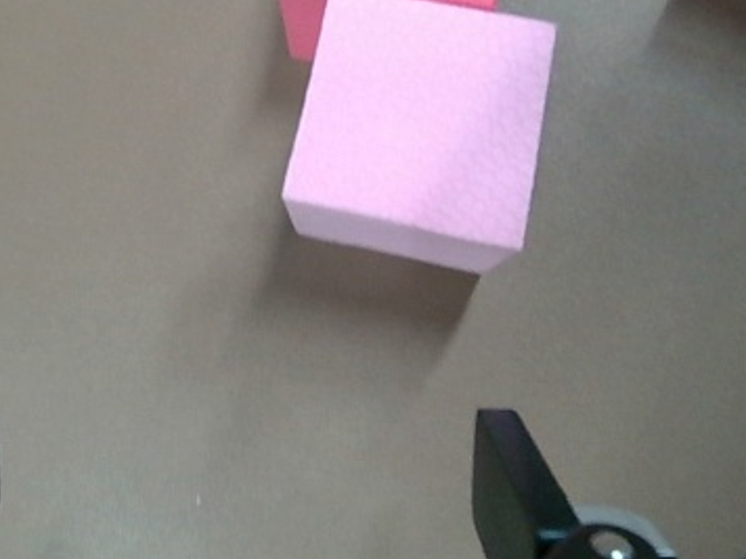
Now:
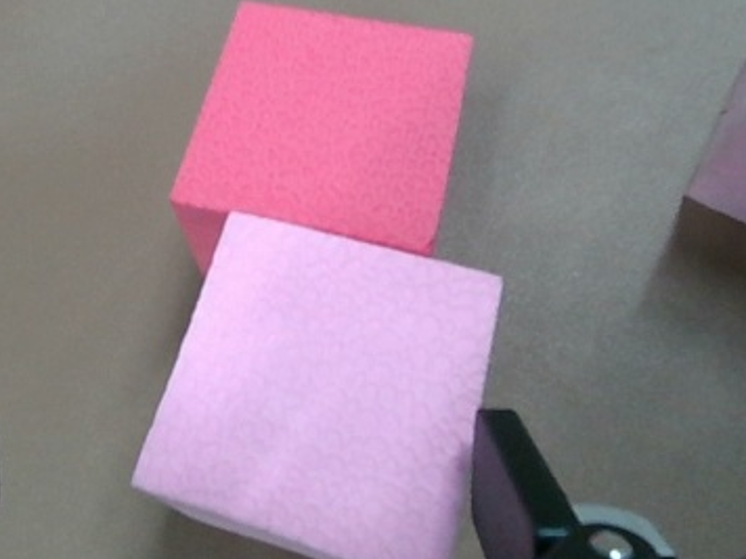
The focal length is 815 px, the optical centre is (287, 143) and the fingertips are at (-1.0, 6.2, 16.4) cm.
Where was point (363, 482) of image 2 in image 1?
[457, 182]
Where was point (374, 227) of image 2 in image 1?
out of view
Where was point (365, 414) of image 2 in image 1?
[455, 134]
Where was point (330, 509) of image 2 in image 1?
[434, 202]
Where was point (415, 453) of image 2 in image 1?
[495, 158]
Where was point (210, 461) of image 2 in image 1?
[340, 177]
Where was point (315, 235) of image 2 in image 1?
[402, 0]
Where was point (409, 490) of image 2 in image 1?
[492, 185]
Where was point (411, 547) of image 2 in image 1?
[496, 222]
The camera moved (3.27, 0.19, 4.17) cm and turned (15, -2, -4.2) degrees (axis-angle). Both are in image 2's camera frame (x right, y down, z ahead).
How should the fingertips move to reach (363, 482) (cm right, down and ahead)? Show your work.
Match in image 1: (457, 182)
Lens distortion: small
Without the rotation = (457, 182) rotated by (-15, 2, 4.2) degrees = (485, 419)
Disparity in x = 485 - 363 = 122 px
Pixels from centre = 485 - 287 = 198 px
Depth = (focal length · move right - pixels from centre · move ahead) / disparity = (815 · 3.27 - 198 · 4.17) / 122 = (2665.05 - 825.66) / 122 = 1839.39 / 122 = 15.1 cm
Right of the camera = (x - centre x) · depth / focal length = (363 - 287) · 15.1 / 815 = 1.4 cm
Down from the camera = (y - centre y) · depth / focal length = (482 - 143) · 15.1 / 815 = 6.3 cm
Offset = (right, down, depth) - fingertips = (1.4, 6.3, 15.1) - (-1.0, 6.2, 16.4) = (2.4, 0.1, -1.3) cm
Between the fingers? maybe
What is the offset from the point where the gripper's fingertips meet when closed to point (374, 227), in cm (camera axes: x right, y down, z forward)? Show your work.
Match in image 1: out of view, so can't triangulate
Estimated depth ≈ 17.8 cm
Right of the camera = (x - centre x) · depth / focal length = (374 - 287) · 17.8 / 815 = 1.9 cm
Down from the camera = (y - centre y) · depth / focal length = (227 - 143) · 17.8 / 815 = 1.8 cm
Offset = (right, down, depth) - fingertips = (1.9, 1.8, 17.8) - (-1.0, 6.2, 16.4) = (2.9, -4.4, 1.4) cm
Between the fingers? no
